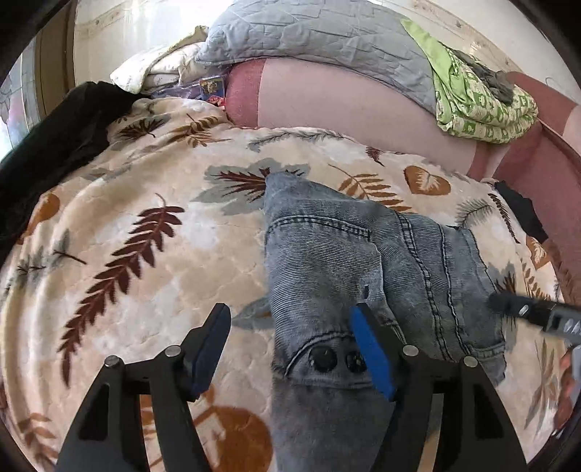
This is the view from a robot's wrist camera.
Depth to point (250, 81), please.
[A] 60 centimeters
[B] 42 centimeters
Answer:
[B] 42 centimeters
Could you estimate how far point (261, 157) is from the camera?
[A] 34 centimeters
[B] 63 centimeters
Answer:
[A] 34 centimeters
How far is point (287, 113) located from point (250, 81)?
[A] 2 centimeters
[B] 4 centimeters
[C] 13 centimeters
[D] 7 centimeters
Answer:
[C] 13 centimeters
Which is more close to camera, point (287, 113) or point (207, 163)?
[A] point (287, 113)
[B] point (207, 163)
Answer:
[B] point (207, 163)
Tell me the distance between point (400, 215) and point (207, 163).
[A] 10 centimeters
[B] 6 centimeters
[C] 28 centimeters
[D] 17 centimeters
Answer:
[C] 28 centimeters
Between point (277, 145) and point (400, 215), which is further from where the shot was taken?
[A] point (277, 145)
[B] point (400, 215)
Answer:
[A] point (277, 145)
